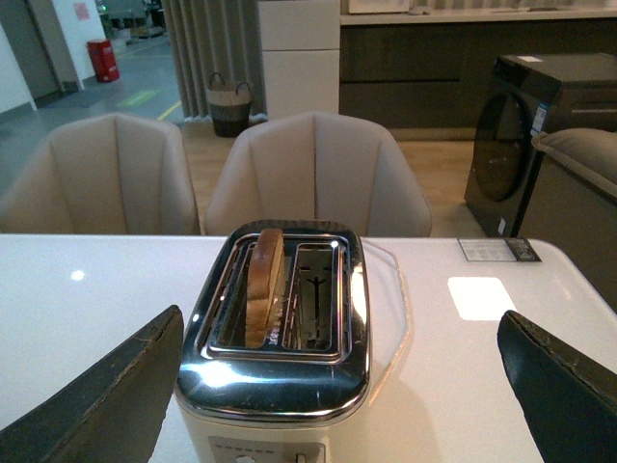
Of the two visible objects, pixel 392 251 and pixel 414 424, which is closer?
pixel 414 424

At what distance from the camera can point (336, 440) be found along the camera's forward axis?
27.8 cm

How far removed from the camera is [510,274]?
0.661 metres

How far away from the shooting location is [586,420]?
73 millimetres

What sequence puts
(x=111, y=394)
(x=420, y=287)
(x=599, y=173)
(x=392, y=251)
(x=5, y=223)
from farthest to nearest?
(x=599, y=173), (x=5, y=223), (x=392, y=251), (x=420, y=287), (x=111, y=394)

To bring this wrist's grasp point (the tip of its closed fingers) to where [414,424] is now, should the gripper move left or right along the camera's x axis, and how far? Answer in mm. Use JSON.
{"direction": "right", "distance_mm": 113}

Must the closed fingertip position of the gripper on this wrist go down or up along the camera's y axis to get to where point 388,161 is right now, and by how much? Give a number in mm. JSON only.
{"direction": "up", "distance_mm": 189}

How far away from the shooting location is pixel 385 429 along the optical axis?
0.434 m

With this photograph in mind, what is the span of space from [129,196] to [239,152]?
1.098ft

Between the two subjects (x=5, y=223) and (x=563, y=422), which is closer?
(x=563, y=422)

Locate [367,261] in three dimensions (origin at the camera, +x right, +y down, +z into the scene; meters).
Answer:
(0.106, 0.047, 0.694)

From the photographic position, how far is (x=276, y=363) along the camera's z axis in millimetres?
287

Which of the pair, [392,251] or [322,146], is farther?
[322,146]

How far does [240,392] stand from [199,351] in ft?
0.171

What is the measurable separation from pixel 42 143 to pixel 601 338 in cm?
119.4

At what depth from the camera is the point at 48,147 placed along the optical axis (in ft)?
3.040

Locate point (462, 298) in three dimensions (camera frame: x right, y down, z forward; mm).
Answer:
(245, 100, 611)

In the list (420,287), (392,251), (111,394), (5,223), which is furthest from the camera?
(5,223)

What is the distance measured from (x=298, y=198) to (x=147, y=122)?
415mm

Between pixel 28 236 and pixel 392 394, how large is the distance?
797mm

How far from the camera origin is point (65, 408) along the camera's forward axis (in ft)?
0.213

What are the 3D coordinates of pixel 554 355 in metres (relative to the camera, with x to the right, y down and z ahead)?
(0.052, 0.025, 0.080)

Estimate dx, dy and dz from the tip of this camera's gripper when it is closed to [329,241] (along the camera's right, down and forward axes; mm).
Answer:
(14, -16, 318)

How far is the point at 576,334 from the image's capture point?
55.1 centimetres

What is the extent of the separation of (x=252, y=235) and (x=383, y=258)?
34.3 centimetres

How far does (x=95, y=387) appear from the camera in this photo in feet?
0.228

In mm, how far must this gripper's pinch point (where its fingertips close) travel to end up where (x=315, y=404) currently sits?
185
